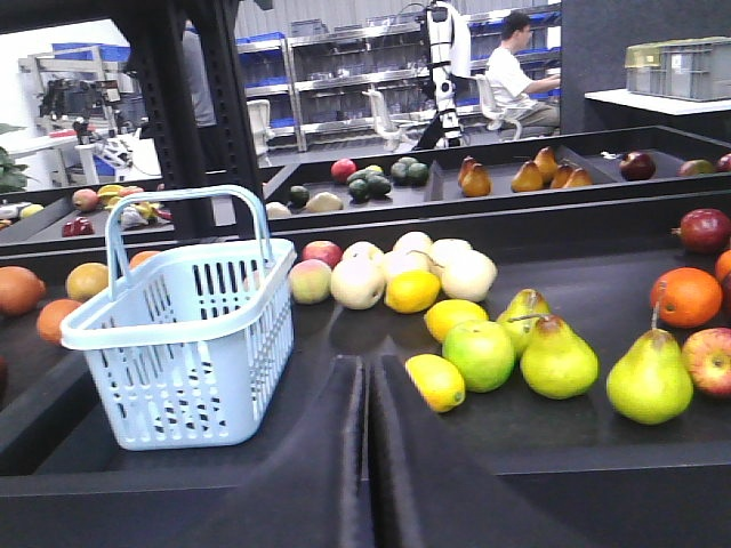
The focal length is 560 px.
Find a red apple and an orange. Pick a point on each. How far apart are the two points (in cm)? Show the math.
Red apple: pixel (706, 348), depth ≈ 55.7 cm
Orange: pixel (691, 297), depth ≈ 68.7 cm
Gap across the image ≈ 7.3 cm
Depth gap = 68.7 − 55.7 = 13.0 cm
Total distance = √(gap across the image² + depth gap²) = √(7.3² + 13.0²) = 14.9 cm
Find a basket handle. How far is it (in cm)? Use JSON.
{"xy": [249, 200], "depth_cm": 64.3}
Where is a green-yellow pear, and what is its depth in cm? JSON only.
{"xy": [648, 383], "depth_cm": 52.9}
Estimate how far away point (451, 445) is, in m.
0.082
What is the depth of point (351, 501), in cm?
6.6
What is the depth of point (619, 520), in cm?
41.5
